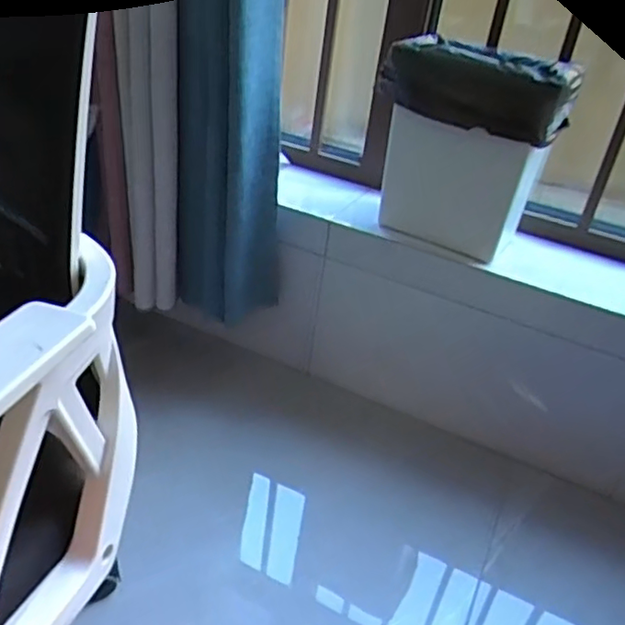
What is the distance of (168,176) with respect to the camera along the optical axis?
107.0cm

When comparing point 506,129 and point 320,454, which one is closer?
point 506,129

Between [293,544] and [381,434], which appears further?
[293,544]

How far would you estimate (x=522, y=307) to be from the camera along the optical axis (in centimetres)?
105.6

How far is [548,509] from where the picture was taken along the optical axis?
3.745ft

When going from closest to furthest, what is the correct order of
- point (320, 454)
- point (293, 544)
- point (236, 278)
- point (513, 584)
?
point (236, 278) → point (513, 584) → point (320, 454) → point (293, 544)

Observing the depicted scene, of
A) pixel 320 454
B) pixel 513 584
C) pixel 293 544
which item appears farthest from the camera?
pixel 293 544

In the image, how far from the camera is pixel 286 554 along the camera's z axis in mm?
1917

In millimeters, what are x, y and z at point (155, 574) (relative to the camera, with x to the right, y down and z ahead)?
(-520, 870, 2095)

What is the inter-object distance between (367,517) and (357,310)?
65.4cm

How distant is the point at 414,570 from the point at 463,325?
2.381 feet

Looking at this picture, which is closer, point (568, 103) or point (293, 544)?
point (568, 103)

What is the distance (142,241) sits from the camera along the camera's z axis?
114.0 centimetres

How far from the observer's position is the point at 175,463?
6.327 ft

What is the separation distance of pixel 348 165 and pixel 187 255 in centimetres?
44.8

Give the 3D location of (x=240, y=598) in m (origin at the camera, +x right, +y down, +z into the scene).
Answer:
(-0.234, 0.927, 2.046)

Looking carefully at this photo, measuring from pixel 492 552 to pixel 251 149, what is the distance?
95.4 centimetres

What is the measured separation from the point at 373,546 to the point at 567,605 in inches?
22.09

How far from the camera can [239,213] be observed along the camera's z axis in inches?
41.35

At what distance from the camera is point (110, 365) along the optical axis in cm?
45.4

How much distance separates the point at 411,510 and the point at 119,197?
97.6 centimetres

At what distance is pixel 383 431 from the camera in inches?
56.36

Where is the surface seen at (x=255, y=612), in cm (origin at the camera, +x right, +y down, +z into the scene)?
(-18.5, 96.7, 203.6)
